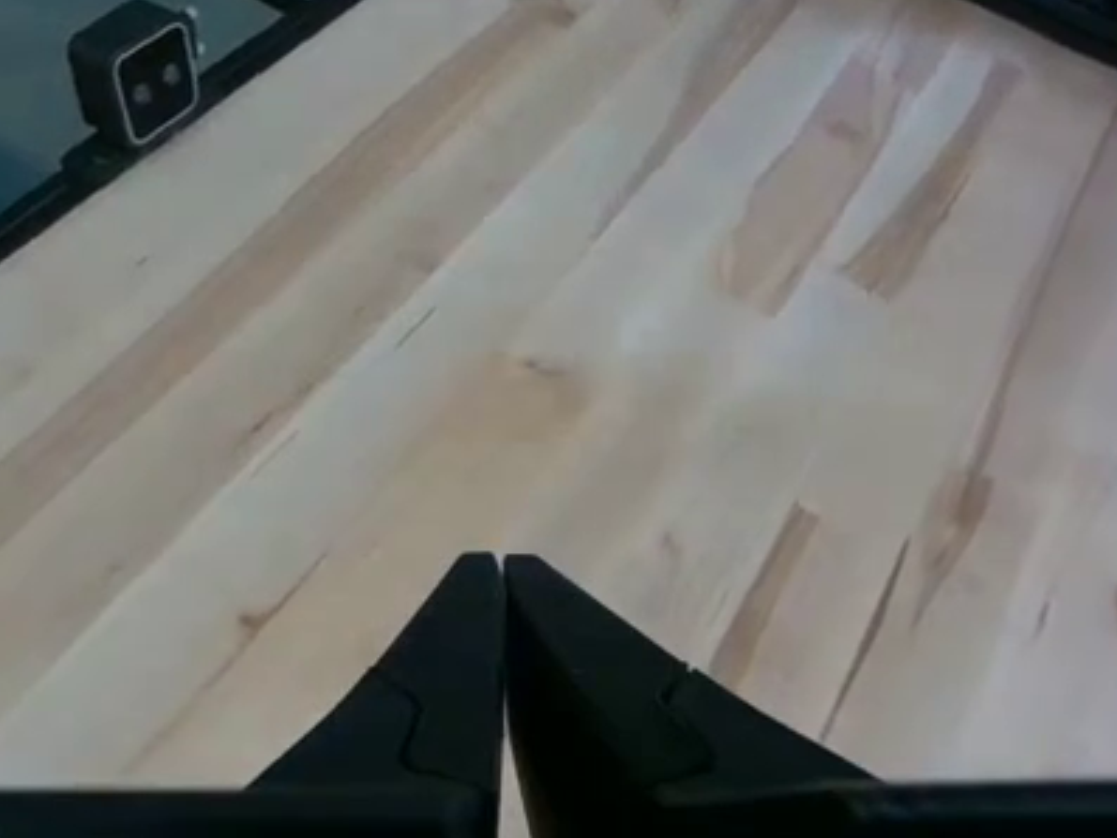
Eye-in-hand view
the small black box, width
I need it in inches. 2.1
